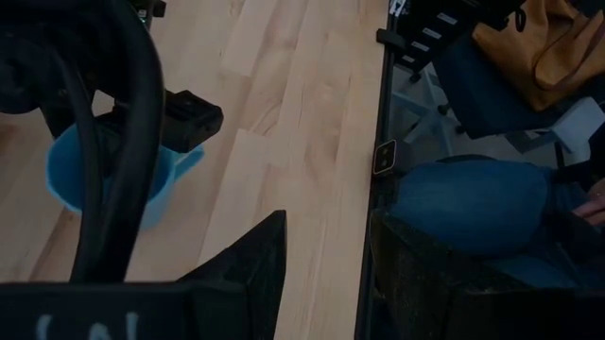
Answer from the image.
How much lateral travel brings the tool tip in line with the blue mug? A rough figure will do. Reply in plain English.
The left/right displacement of the blue mug relative to the tool tip is 20 cm to the left.
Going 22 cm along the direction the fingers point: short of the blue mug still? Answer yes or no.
No
